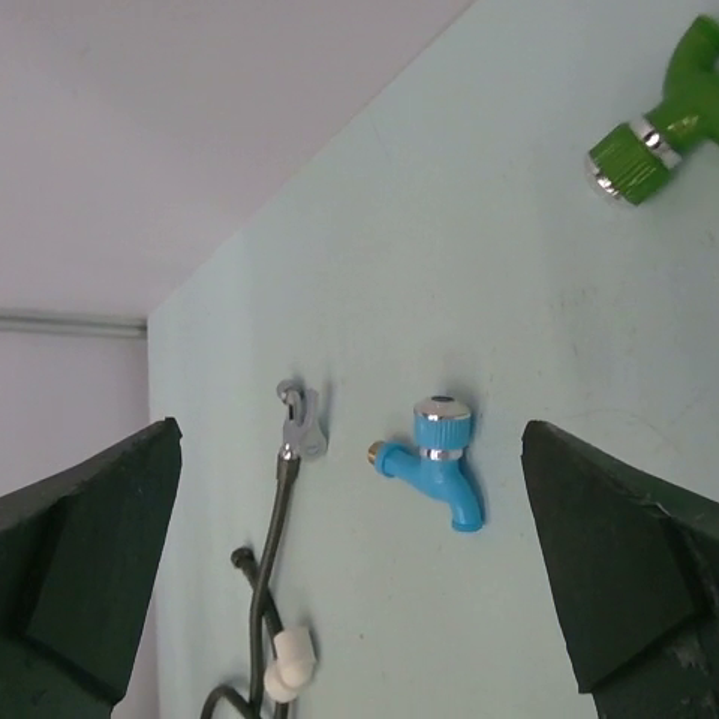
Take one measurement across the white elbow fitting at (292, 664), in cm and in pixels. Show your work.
Physical span ≈ 3.7 cm
Endpoints: (274, 660), (313, 670)
Span in pixels = √((313 - 274)² + (670 - 660)²) = 40 px
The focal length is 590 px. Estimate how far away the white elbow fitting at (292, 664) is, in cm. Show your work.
Distance = focal length × physical span / span in pixels = 590 × 3.7 / 40 = 54.6 cm
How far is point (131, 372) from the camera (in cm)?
104.6
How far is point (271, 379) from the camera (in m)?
0.65
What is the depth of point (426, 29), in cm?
42.8
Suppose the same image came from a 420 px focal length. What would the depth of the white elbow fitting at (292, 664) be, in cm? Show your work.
Distance = focal length × physical span / span in pixels = 420 × 3.7 / 40 = 38.9 cm
